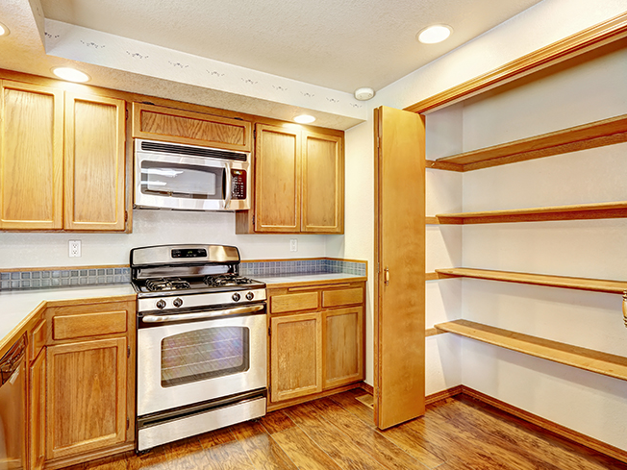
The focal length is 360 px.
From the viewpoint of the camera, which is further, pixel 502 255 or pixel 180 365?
pixel 502 255

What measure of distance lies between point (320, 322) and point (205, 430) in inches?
42.3

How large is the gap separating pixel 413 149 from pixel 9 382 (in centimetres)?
246

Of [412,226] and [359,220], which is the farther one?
[359,220]

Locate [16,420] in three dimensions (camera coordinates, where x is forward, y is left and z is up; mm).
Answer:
(1458, 1197, -750)

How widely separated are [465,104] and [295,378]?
2.58 m

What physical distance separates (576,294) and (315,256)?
6.76ft

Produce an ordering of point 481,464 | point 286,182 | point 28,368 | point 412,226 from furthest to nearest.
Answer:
point 286,182
point 412,226
point 481,464
point 28,368

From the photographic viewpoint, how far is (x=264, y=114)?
9.49 feet

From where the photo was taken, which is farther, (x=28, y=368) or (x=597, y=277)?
(x=597, y=277)

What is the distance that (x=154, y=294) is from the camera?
7.19 feet

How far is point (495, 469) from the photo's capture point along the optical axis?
2.00m

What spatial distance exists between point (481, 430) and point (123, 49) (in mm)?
3296

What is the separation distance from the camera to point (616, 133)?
208cm

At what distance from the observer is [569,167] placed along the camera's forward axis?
232cm

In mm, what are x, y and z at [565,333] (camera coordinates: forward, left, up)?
(2327, -1619, -636)

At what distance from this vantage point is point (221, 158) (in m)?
2.73

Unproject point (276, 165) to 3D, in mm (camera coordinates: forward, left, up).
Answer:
(2987, 304, 569)

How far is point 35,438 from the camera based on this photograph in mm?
1801

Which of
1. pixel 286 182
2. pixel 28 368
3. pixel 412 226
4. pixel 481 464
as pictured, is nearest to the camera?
pixel 28 368

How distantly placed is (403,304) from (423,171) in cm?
95

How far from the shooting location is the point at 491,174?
2.81m

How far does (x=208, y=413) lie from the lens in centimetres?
235
